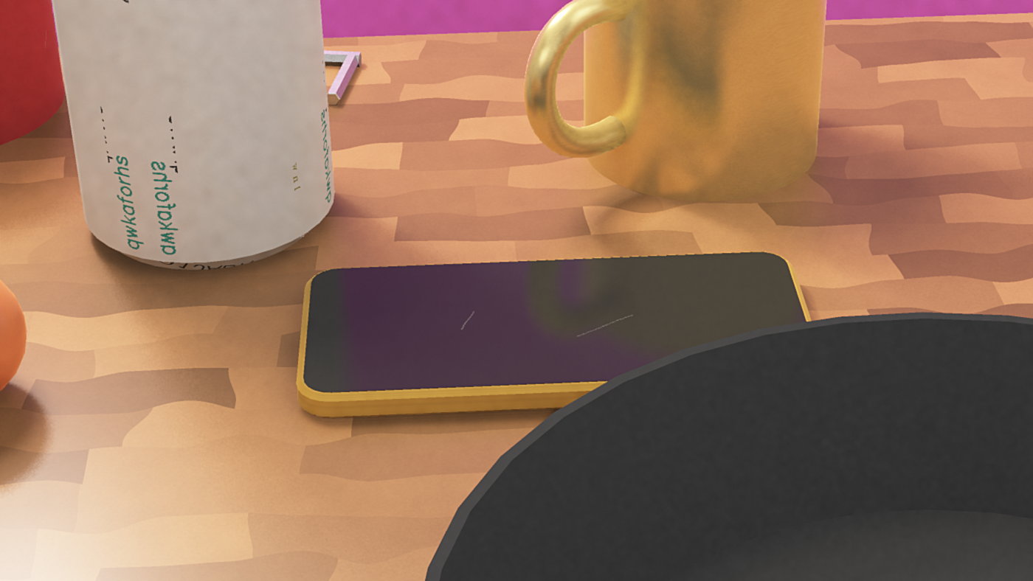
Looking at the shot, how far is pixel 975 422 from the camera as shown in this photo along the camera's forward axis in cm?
48.7

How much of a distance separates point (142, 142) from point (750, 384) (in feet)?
0.669

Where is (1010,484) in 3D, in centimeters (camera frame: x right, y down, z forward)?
(12.2, 4.8, 48.5)

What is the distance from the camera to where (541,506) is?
0.444 metres

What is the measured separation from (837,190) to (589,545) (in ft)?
0.745

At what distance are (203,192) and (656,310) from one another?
13.9 cm

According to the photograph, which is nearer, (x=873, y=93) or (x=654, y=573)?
(x=654, y=573)

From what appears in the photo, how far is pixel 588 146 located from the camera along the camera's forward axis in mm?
625

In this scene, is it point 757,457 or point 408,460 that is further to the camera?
point 408,460

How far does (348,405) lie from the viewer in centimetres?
53.0

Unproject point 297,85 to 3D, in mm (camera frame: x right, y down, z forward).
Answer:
(-65, -61, 586)

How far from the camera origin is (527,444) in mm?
445

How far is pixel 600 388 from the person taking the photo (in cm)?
46.4

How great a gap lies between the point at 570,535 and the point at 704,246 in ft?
0.599

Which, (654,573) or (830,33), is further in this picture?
(830,33)

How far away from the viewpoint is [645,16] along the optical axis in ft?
1.999

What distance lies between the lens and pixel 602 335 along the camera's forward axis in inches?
21.73
